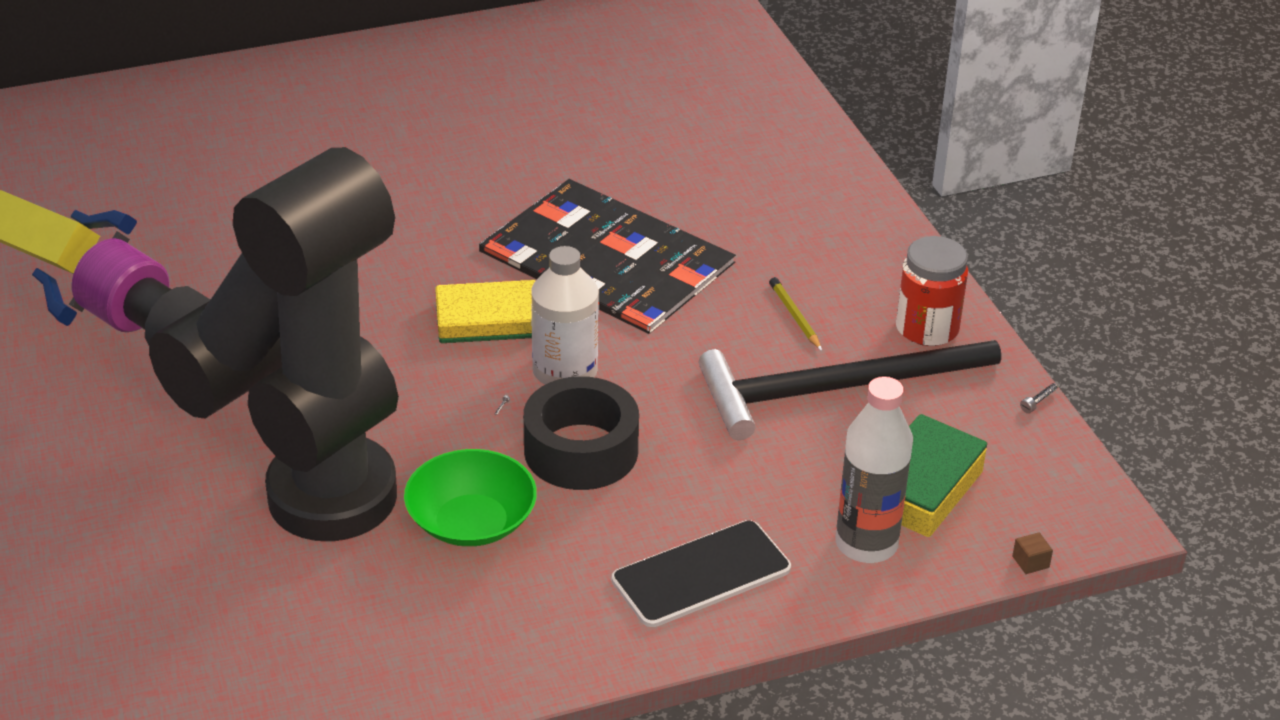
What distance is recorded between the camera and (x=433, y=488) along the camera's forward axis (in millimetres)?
2007

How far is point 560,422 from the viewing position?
209.3 cm

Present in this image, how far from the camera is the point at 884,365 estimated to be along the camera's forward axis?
7.043 ft

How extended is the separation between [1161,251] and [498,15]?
149.3 cm

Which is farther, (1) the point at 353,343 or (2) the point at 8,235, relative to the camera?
(2) the point at 8,235

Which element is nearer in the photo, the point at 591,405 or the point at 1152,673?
the point at 591,405

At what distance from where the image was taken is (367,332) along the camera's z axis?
2208 millimetres

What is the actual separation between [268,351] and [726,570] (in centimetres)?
46.8

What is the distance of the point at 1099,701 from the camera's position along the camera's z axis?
290.6 centimetres

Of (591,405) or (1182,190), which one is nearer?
(591,405)

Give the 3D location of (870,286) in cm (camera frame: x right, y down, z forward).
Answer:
(24.7, -7.9, 228.5)

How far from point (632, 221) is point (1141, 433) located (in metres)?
1.289

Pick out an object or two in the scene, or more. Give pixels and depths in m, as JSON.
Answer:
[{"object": "jar", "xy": [932, 291], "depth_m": 2.157}, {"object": "bottle", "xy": [875, 476], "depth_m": 1.896}]

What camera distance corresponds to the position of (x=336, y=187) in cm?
176.9

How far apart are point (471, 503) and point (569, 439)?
0.361ft

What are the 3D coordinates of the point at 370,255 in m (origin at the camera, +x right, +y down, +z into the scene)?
(-0.291, -0.113, 2.309)

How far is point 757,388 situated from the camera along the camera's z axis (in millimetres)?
2118

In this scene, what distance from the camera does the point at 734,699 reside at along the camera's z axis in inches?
113.98
